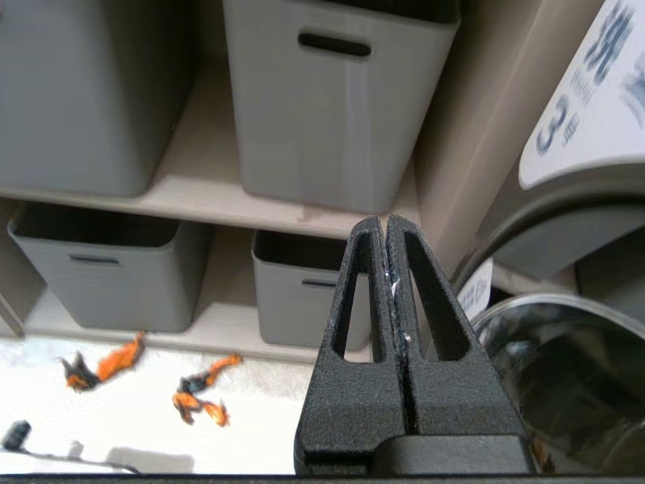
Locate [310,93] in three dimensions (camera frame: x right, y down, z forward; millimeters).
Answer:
(-15, -175, 512)

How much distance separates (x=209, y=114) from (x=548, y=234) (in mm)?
638

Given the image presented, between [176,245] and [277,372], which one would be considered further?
[277,372]

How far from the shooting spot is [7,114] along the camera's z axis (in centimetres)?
52.0

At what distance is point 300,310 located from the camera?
0.838 meters

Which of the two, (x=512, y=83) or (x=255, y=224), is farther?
(x=255, y=224)

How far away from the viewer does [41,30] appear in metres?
0.439

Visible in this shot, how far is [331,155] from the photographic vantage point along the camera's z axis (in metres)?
0.581

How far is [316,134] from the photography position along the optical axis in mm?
558

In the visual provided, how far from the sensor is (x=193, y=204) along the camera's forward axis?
655mm

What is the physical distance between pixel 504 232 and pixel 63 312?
943mm

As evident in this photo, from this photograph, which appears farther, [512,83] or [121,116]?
[121,116]

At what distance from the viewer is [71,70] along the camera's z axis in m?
0.473

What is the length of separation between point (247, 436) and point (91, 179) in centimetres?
57.4

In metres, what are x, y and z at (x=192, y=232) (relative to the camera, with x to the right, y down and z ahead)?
(-0.254, -0.019, 0.862)

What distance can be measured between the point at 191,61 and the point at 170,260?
0.356 meters

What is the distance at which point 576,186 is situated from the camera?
11.33 inches

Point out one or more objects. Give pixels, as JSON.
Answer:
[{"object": "washer", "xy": [622, 282]}]
